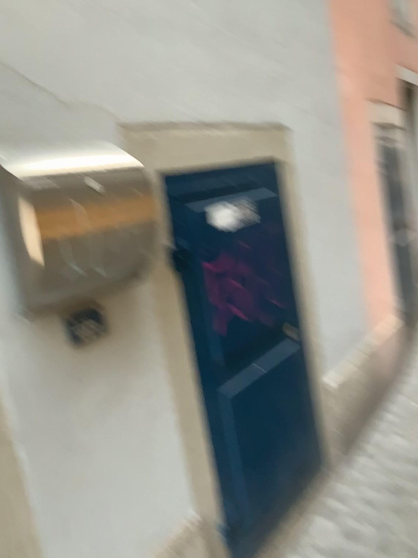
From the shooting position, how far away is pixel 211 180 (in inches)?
70.7

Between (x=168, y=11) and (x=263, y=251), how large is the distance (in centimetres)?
80

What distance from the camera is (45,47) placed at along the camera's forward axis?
1.29 metres

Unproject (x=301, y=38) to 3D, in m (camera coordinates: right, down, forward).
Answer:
(0.38, -0.98, 2.37)

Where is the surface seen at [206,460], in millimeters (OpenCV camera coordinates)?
(-8, 527, 1690)

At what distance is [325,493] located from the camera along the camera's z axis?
2303 mm

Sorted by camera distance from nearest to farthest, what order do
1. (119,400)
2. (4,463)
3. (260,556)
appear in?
(4,463) < (119,400) < (260,556)

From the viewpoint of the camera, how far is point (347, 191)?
269 cm

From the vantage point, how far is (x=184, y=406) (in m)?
1.63

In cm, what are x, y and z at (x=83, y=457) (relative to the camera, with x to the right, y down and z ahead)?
(-28, 40, 132)

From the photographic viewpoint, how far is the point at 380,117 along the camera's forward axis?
3150 mm

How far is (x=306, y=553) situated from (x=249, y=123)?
1516 mm

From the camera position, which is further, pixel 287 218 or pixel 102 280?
pixel 287 218

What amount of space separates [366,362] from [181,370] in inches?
55.3

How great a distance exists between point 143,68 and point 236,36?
0.54 m

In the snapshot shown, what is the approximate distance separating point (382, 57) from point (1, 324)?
291cm

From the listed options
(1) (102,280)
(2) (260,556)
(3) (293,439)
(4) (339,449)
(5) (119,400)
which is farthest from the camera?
(4) (339,449)

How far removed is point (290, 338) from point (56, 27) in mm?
1300

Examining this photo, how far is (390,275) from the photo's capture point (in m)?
3.16

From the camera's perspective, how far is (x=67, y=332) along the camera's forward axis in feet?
4.25

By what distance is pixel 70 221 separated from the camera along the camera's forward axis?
1.17 m

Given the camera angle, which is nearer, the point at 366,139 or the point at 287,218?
the point at 287,218

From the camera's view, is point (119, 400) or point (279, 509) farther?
point (279, 509)
